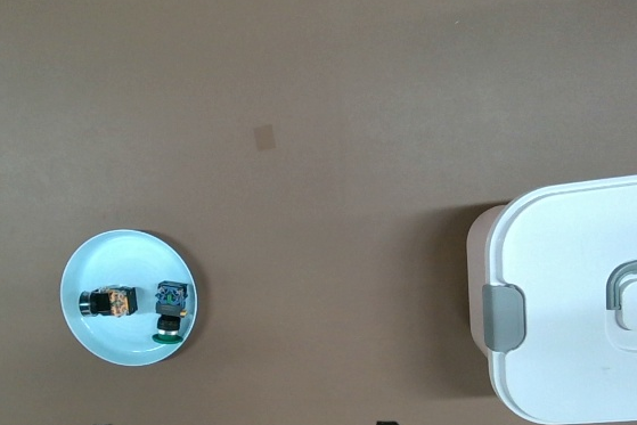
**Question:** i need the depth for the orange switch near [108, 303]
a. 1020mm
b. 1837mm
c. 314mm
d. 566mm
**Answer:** d

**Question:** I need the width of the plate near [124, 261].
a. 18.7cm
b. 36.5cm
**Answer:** a

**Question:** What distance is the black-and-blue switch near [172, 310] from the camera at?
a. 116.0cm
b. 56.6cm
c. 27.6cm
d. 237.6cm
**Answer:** b

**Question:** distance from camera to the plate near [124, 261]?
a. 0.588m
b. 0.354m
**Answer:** a

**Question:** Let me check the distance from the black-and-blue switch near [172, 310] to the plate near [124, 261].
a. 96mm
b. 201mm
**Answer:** a

